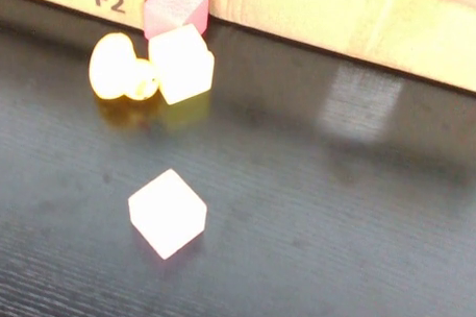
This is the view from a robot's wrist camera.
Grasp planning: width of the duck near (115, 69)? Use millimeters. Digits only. 45
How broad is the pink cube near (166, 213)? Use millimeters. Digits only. 46
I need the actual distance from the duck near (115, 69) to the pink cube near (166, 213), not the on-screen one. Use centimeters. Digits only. 12.1
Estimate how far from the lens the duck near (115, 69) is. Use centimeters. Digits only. 45.2
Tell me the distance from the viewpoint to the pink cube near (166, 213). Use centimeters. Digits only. 39.7
